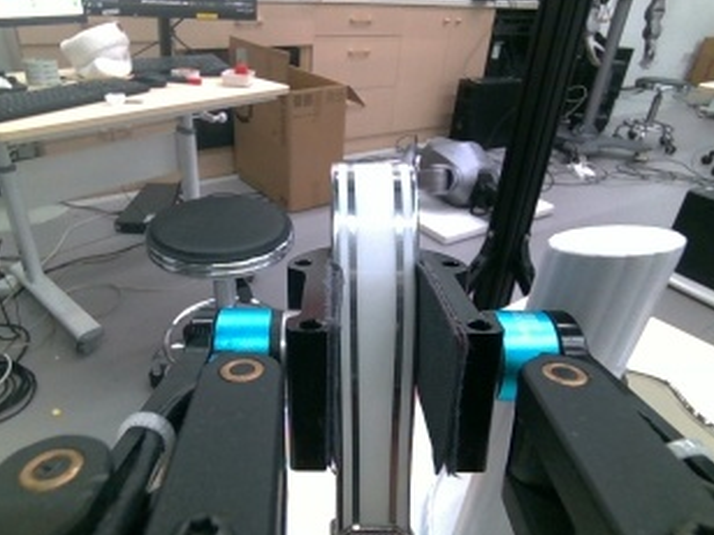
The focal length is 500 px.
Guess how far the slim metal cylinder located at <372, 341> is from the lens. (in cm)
Roughly 9.3 centimeters from the viewpoint.
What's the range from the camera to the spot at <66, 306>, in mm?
It's 1381 millimeters away.
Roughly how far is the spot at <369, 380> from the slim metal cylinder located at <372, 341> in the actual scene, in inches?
Close to 0.3 inches.
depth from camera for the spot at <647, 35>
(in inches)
It's roughly 146.3 inches from the lens.
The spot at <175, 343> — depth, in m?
It's roughly 1.299 meters from the lens.
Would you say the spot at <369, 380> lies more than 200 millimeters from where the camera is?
no
